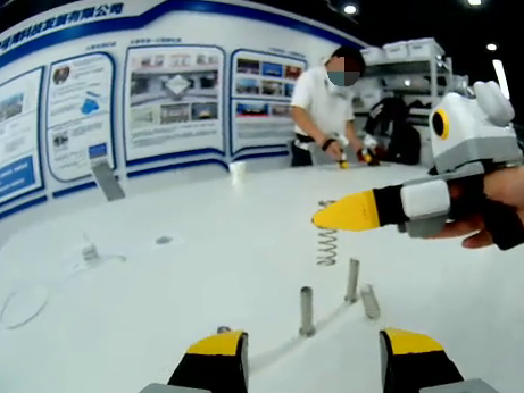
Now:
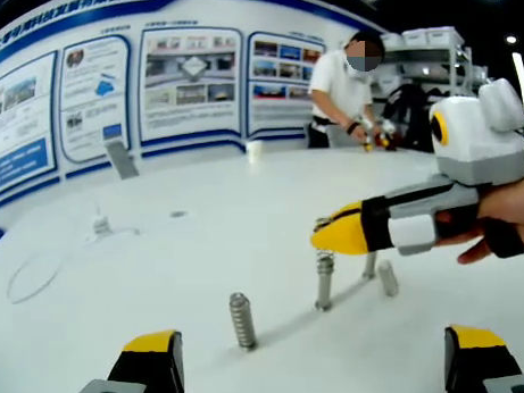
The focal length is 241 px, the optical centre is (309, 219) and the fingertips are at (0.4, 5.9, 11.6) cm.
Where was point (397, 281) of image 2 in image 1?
[378, 304]
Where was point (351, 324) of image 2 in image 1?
[335, 347]
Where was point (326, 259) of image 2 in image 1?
[307, 289]
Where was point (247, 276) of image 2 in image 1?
[234, 304]
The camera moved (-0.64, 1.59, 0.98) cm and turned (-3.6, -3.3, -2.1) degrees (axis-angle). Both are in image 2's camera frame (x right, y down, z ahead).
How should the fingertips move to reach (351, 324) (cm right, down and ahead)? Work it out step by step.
Match in image 1: (335, 347)
Lens distortion: too large to triangulate
Estimated depth ≈ 21.2 cm
Right of the camera ≈ 4.1 cm
Down from the camera ≈ 10.0 cm
Offset = (right, down, depth) - fingertips = (4.1, 10.0, 21.2) - (0.4, 5.9, 11.6) = (3.7, 4.1, 9.6) cm
Between the fingers? no
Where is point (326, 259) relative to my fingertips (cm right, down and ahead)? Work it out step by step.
Match in image 1: (307, 289)
Lens distortion: too large to triangulate
Estimated depth ≈ 21.3 cm
Right of the camera = (x - centre x) × depth / focal length = (326 - 309) × 21.3 / 241 = 1.5 cm
Down from the camera = (y - centre y) × depth / focal length = (259 - 219) × 21.3 / 241 = 3.5 cm
Offset = (right, down, depth) - fingertips = (1.5, 3.5, 21.3) - (0.4, 5.9, 11.6) = (1.1, -2.4, 9.7) cm
Between the fingers? no
